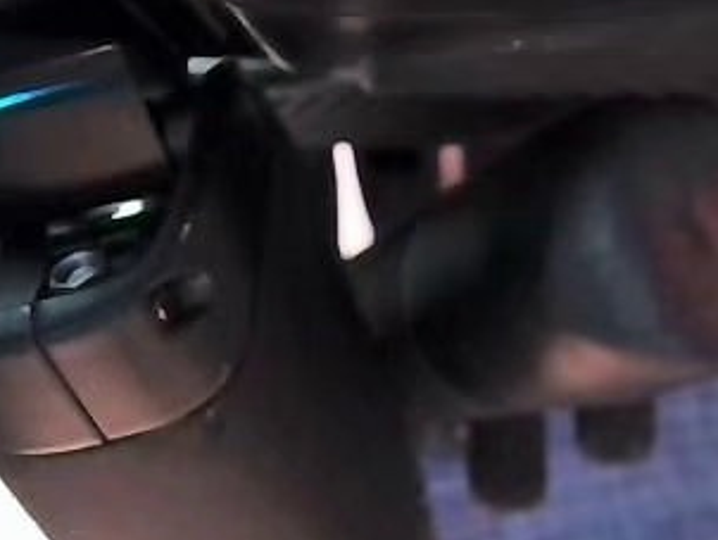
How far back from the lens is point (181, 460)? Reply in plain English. From the lens, point (181, 460) is about 6.7 centimetres away.
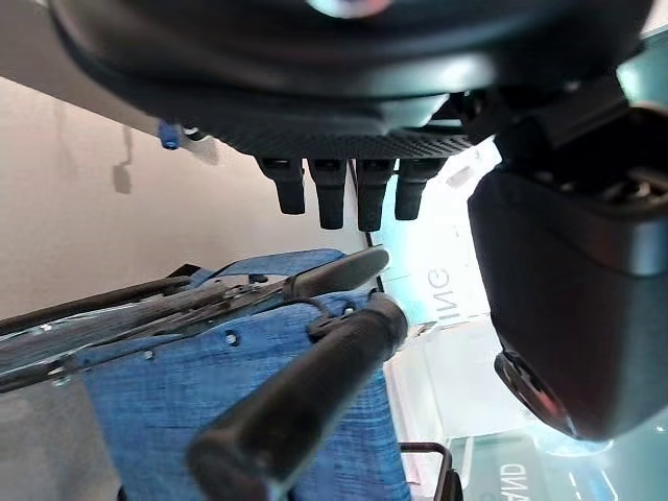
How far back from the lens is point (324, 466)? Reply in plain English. From the lens, point (324, 466) is about 23.5 centimetres away.
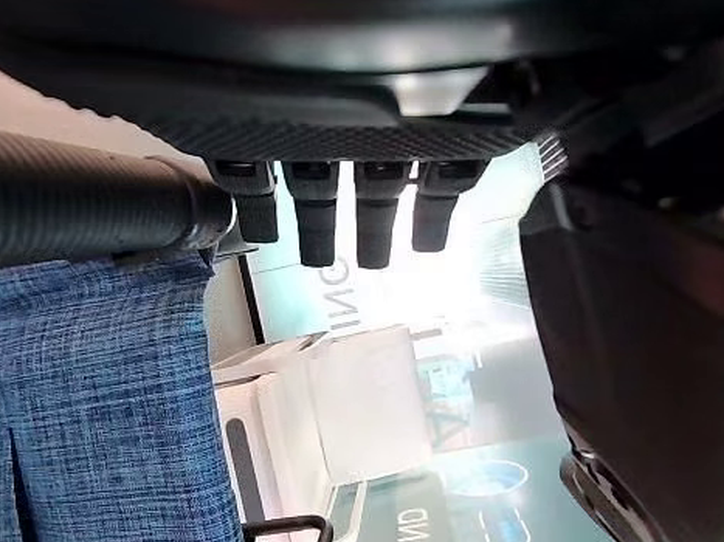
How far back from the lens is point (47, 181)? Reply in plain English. From the lens, point (47, 181) is about 8.0 centimetres away.
